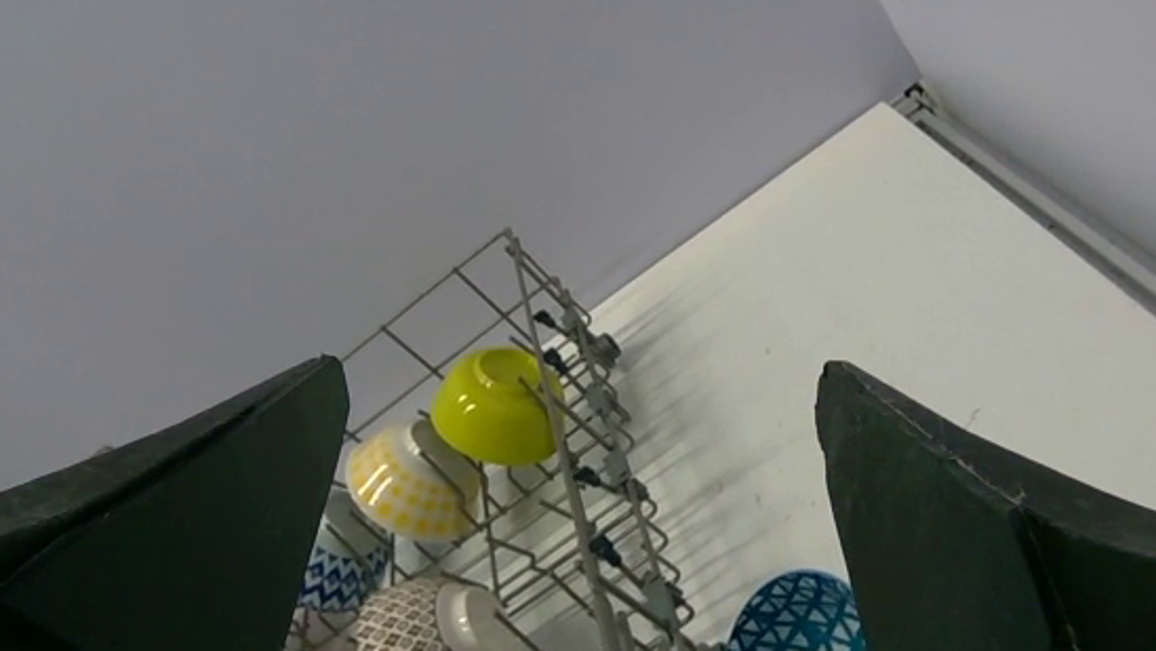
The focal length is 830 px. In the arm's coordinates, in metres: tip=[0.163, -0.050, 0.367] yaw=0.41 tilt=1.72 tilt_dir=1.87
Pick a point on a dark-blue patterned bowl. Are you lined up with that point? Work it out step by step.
Dark-blue patterned bowl: pixel (799, 630)
Spot straight below the gripper: below the image
Error right in the image ≈ -0.097 m
Error up in the image ≈ 0.109 m
Image right, in the arm's axes = (cos(yaw), sin(yaw)) = (cos(0.41), sin(0.41)) = (0.917, 0.399)
Image up, in the arm's axes = (-sin(yaw), cos(yaw)) = (-0.399, 0.917)
Move = error right · image right + error up · image up = -0.097 · (0.917, 0.399) + 0.109 · (-0.399, 0.917) = (-0.132, 0.061) m
Target = tip + move = (0.163, -0.050) + (-0.132, 0.061) = (0.031, 0.011) m
Length of the move = √((-0.132)² + 0.061²) = 0.145 m
Lined up (within 0.02 m)? 0.145 ≥ 0.02, so no
